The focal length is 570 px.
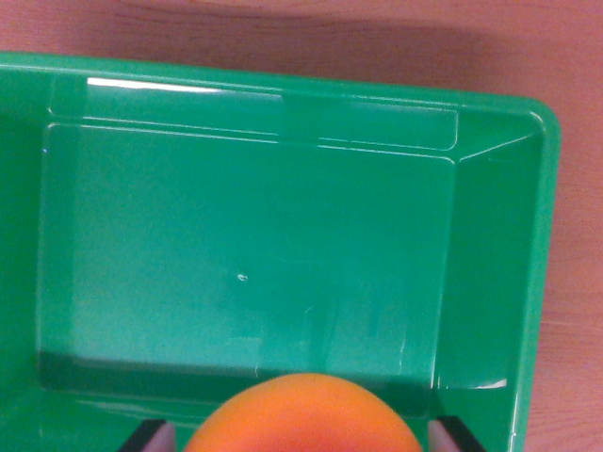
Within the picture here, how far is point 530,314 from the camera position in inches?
14.76

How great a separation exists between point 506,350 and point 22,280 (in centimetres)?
37.9

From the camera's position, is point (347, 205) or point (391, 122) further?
point (347, 205)

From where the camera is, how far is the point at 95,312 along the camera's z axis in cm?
49.9

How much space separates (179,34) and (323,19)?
0.12 metres

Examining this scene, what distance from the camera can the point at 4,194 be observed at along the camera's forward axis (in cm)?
44.4

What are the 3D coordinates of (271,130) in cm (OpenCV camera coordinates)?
(-2.8, -8.5, 48.0)

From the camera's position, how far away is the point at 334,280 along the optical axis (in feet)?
1.63

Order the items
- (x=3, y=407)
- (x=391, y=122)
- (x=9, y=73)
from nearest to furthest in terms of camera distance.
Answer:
(x=9, y=73), (x=391, y=122), (x=3, y=407)

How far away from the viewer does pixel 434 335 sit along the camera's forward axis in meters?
0.50

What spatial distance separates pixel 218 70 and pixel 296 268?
197mm

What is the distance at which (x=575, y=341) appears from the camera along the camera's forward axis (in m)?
0.51

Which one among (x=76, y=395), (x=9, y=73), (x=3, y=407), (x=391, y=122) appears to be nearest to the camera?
(x=9, y=73)

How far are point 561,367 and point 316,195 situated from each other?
262mm

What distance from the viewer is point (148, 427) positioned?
0.14 metres

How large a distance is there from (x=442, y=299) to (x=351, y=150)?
0.15 metres

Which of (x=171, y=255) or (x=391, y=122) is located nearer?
(x=391, y=122)

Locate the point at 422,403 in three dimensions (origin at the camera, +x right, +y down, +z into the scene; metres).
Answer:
(0.102, 0.149, 0.505)

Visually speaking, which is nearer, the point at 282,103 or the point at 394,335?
the point at 282,103

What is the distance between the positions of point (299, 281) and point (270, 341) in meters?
0.06

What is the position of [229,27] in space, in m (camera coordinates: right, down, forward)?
(-0.063, -0.170, 0.481)

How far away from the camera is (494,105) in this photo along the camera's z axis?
35.6 cm

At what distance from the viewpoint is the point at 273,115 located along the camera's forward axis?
0.43m
